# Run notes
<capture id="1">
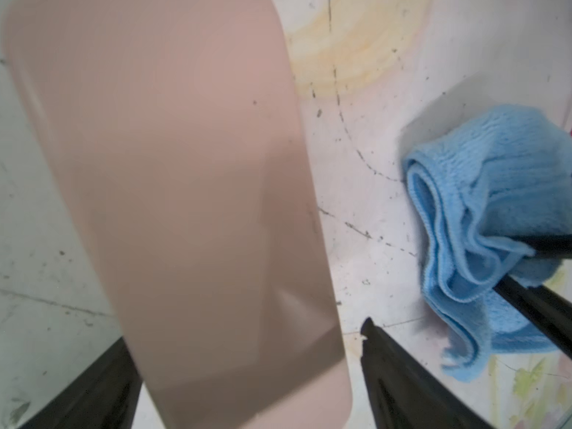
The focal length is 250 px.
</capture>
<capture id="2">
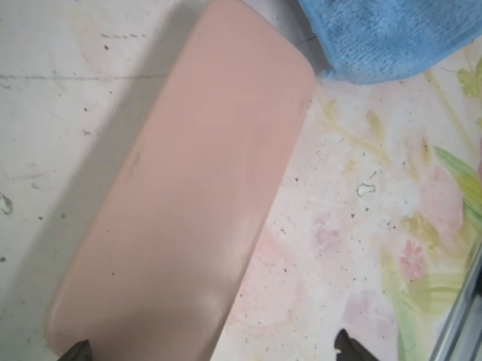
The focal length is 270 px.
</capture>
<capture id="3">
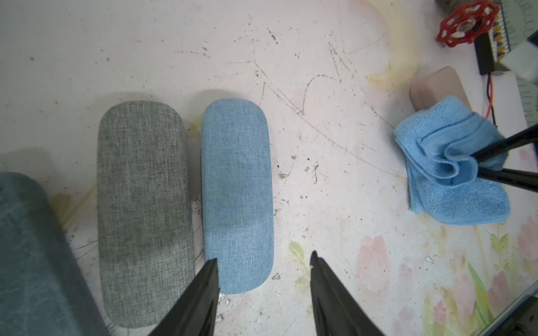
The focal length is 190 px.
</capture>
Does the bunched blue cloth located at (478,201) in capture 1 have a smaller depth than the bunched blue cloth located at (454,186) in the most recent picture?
yes

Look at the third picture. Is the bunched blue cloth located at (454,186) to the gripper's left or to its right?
right

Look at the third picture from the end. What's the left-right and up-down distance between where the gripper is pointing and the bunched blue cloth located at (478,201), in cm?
right: 11.7, up: 3.1

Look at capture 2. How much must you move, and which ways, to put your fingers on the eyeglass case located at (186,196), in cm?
left: 1.3, up: 4.1, forward: 3.9

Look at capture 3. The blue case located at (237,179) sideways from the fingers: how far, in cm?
left: 2.4

